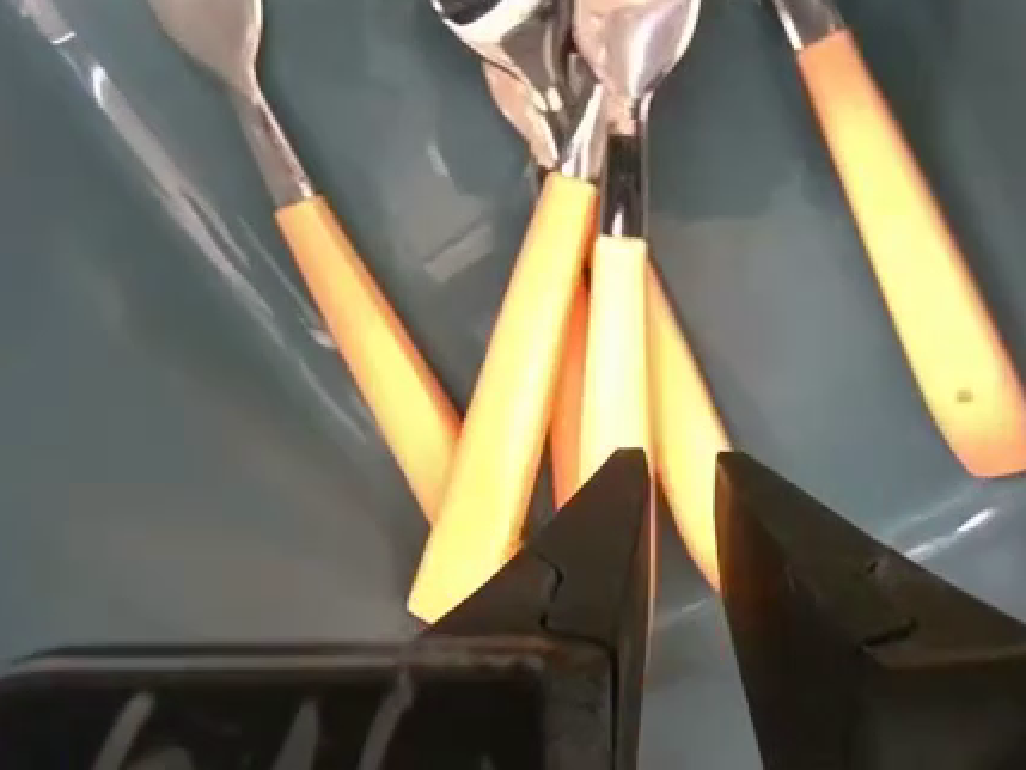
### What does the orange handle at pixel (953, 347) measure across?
1.6 cm.

